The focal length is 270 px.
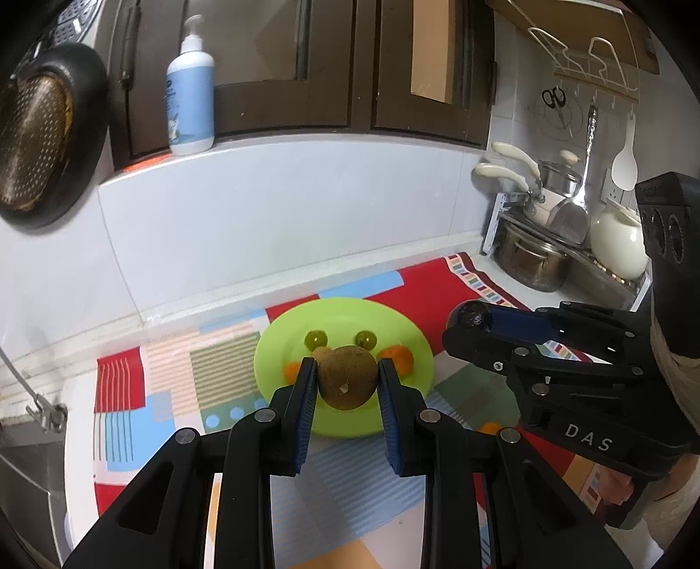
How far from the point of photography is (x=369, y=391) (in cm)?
10.7

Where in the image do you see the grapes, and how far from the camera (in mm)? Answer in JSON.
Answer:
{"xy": [316, 338], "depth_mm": 324}

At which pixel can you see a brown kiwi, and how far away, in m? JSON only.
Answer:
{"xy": [347, 377], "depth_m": 0.103}

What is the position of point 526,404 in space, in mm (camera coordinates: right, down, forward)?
(64, 39, 75)

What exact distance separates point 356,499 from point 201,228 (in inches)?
13.42

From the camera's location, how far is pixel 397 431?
75 mm

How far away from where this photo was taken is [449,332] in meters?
0.131

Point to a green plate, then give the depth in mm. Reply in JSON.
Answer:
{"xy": [280, 337], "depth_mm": 336}

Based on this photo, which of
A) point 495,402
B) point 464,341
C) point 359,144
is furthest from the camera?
point 359,144

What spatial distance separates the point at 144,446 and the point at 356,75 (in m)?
0.578

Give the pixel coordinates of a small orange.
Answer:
(490, 427)

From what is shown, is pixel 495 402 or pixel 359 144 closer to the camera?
pixel 495 402

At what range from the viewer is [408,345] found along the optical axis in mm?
335

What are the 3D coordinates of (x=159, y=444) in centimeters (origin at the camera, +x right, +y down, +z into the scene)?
(-20.5, 16.2, 20.8)

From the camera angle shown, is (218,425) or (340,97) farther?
(340,97)

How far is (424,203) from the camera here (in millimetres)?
448

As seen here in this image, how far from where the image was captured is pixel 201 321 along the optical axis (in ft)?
1.108

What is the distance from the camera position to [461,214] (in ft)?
1.696

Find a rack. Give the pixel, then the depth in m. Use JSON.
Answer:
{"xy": [565, 245], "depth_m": 0.398}

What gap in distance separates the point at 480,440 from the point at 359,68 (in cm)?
47.0

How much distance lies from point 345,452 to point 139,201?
353mm

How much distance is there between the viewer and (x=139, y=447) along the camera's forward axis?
0.647ft
